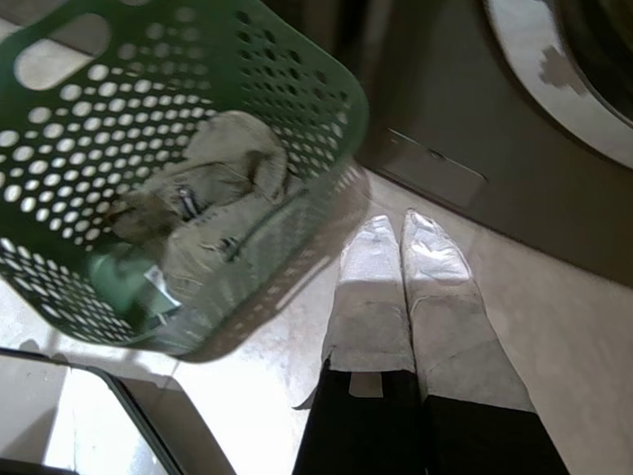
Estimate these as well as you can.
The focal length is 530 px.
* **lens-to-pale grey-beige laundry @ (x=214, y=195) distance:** 75.3 centimetres
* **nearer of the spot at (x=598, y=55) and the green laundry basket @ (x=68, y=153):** the spot at (x=598, y=55)
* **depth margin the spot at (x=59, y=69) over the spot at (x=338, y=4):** 37.2 centimetres
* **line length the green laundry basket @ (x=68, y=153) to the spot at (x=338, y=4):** 35.1 centimetres
